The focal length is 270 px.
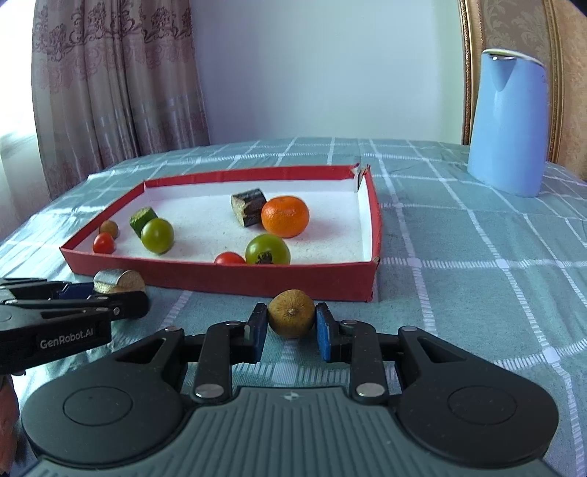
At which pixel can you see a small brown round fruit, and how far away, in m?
(292, 317), 0.133 m

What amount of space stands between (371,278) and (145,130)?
1.17 meters

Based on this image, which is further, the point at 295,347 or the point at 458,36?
the point at 458,36

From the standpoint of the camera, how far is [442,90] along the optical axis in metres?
0.80

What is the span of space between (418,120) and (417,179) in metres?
0.74

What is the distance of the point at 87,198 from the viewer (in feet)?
1.51

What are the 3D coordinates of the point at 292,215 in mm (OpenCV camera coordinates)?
(1, -26, 248)

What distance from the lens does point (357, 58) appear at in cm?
87.6

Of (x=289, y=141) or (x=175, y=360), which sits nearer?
(x=175, y=360)

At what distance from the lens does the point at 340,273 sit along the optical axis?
172mm

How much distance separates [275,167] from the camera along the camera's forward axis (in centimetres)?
33.8

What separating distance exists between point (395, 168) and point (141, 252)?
0.38 metres

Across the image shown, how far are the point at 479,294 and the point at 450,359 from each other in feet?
0.47

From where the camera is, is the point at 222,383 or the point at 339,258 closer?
the point at 222,383

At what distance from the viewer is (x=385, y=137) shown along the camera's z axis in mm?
1012

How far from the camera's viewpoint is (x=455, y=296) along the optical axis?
17.6 cm

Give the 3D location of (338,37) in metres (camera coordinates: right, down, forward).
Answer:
(0.186, -0.826, 0.853)

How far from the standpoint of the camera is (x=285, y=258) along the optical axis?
20.2 cm
